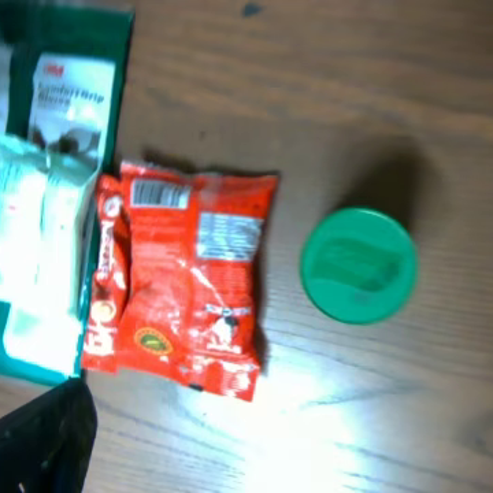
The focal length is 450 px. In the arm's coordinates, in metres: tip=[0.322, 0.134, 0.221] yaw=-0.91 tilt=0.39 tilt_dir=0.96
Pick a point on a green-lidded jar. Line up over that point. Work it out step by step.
Green-lidded jar: at (358, 269)
Going straight down, the gripper lands at: (341, 292)
Gap right in the picture ≈ 0.009 m
Gap up in the picture ≈ 0.013 m
Picture right, in the arm's axes = (cos(yaw), sin(yaw)) = (cos(-0.91), sin(-0.91)) = (0.614, -0.790)
Picture up, in the arm's axes = (-sin(yaw), cos(yaw)) = (0.790, 0.614)
Move = gap right × picture right + gap up × picture up = 0.009 × (0.614, -0.790) + 0.013 × (0.790, 0.614) = (0.016, 0.001) m
Goal = tip + move = (0.322, 0.134) + (0.016, 0.001) = (0.338, 0.135) m
Length of the move = √(0.016² + 0.001²) = 0.016 m
Lined up before moving (within 0.02 m)? 0.016 < 0.02, so yes
